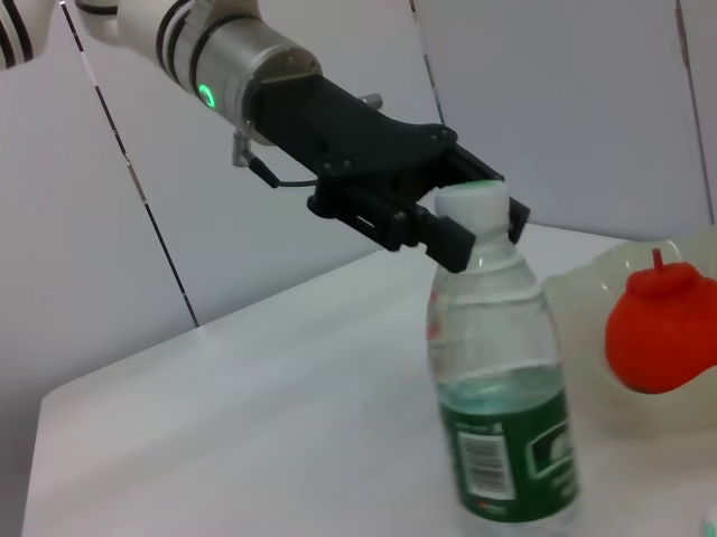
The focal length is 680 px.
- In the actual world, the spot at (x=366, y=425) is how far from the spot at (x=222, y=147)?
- Just about 450 millimeters.
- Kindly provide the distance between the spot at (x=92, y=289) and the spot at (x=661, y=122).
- Around 635 millimeters, point to point.
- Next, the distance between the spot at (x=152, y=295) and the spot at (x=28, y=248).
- 146 millimeters or so.
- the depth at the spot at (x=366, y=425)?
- Looks like 505 millimeters.
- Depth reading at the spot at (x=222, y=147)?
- Around 824 millimeters.
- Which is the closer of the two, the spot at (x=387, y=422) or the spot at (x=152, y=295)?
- The spot at (x=387, y=422) is closer to the camera.
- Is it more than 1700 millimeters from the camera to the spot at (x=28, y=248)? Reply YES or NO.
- NO.
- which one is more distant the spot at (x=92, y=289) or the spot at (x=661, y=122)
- Looks like the spot at (x=92, y=289).
